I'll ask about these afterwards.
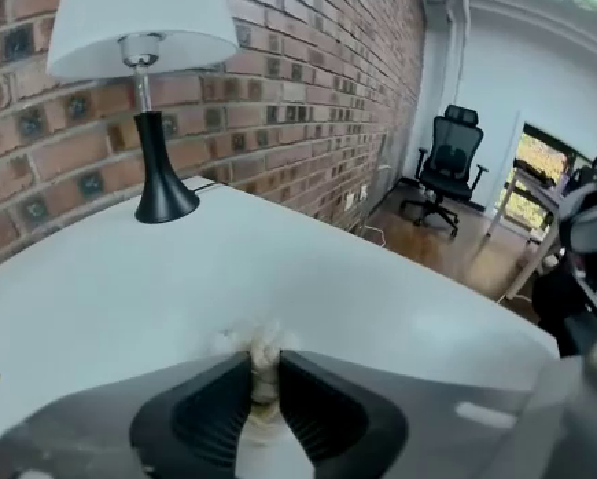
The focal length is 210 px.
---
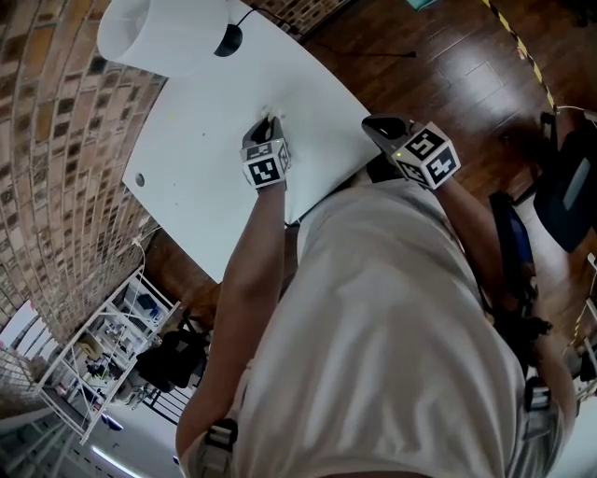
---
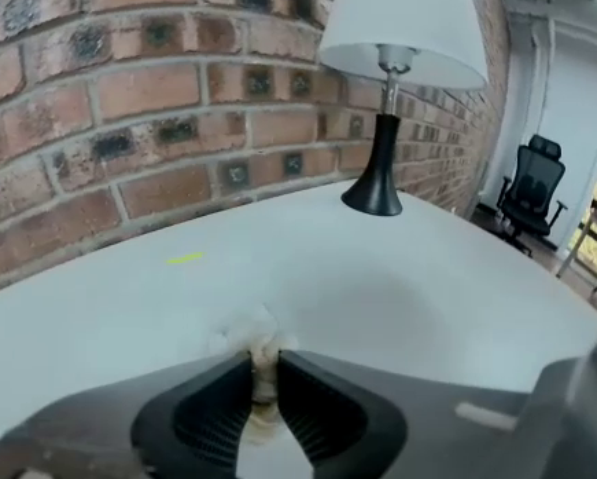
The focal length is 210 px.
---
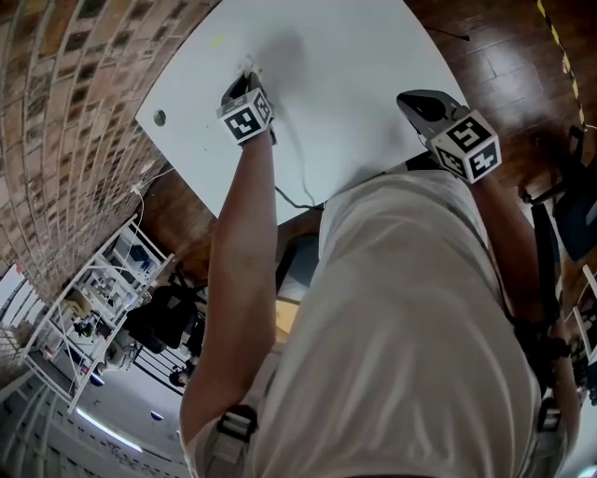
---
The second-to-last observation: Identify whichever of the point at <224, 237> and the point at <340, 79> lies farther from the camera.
Ranking the point at <224, 237> and the point at <340, 79> by depth, the farther comes out as the point at <340, 79>.
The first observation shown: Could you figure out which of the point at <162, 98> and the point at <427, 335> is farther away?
Comparing how far the point at <162, 98> and the point at <427, 335> are from the camera, the farther is the point at <162, 98>.
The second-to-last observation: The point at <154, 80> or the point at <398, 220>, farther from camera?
Of the point at <154, 80> and the point at <398, 220>, the camera is farther from the point at <398, 220>.
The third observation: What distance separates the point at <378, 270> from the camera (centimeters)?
From the lens, the point at <378, 270> is about 19.7 cm away.
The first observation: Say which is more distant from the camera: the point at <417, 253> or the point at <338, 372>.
Seen from the camera, of the point at <417, 253> and the point at <338, 372> the further one is the point at <417, 253>.
